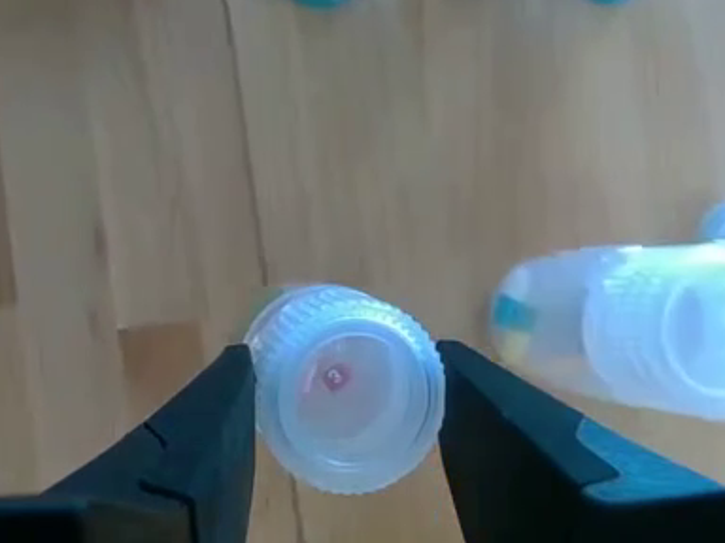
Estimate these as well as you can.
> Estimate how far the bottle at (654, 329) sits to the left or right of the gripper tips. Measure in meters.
right by 0.053 m
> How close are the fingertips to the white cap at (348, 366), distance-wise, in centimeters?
roughly 0.7 cm
